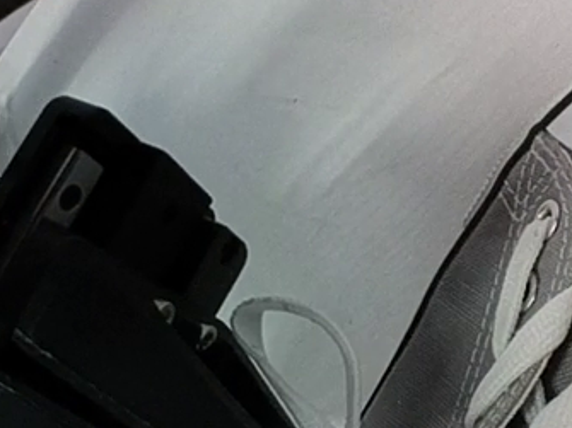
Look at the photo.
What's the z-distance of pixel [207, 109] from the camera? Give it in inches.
Around 10.7 inches.
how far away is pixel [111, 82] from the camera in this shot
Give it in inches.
Around 13.4 inches.
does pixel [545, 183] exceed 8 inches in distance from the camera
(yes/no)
No.
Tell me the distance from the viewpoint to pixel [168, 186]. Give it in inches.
Around 5.4 inches.
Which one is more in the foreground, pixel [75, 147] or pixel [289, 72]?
Pixel [75, 147].
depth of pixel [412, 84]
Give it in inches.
Around 8.1 inches.
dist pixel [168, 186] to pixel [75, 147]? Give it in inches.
Around 1.0 inches.
